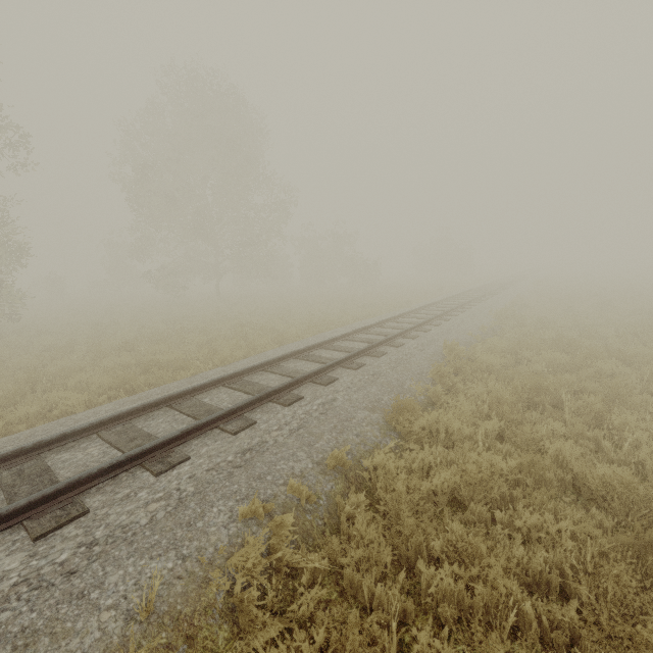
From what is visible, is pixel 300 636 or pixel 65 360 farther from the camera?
pixel 65 360

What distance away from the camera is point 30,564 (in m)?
3.06

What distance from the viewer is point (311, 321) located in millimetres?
16547

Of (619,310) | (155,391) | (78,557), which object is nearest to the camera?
(78,557)

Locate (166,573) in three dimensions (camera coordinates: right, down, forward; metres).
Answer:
(-1.51, 2.34, 3.09)

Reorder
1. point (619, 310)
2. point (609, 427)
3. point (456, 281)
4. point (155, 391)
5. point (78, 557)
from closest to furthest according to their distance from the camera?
point (78, 557) → point (609, 427) → point (155, 391) → point (619, 310) → point (456, 281)

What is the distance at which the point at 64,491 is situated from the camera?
12.6ft

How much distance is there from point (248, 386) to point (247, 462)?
8.43 ft

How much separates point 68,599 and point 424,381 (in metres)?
6.90

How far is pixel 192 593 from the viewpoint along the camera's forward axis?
9.78 feet

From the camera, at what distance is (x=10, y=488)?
4051 mm

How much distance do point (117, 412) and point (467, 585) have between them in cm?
569

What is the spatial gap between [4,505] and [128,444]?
1.40 metres

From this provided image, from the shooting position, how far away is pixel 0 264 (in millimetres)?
17016

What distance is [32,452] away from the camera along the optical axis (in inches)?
188

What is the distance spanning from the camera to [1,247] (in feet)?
54.0

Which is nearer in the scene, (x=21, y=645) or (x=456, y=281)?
(x=21, y=645)

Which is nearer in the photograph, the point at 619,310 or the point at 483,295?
the point at 619,310

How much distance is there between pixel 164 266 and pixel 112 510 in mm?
26218

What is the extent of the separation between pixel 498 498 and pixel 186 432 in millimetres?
4395

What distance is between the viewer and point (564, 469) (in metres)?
4.64

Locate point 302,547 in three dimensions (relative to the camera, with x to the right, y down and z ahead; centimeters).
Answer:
(-26, 237, 351)
